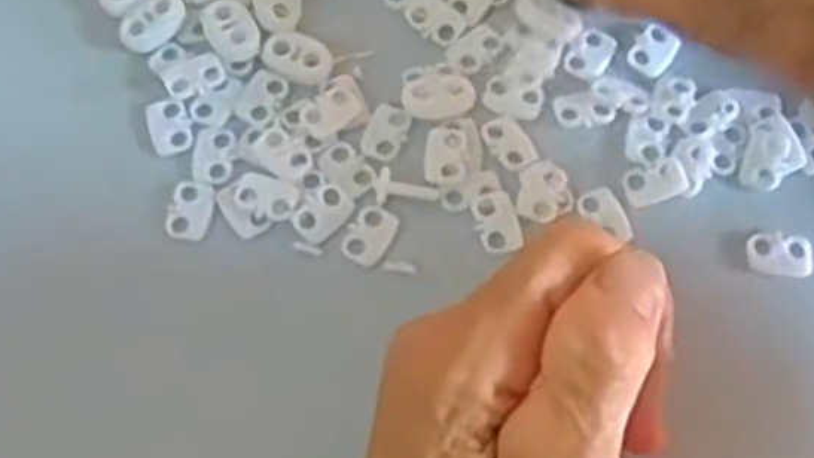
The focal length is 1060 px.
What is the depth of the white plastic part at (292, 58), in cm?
32.2
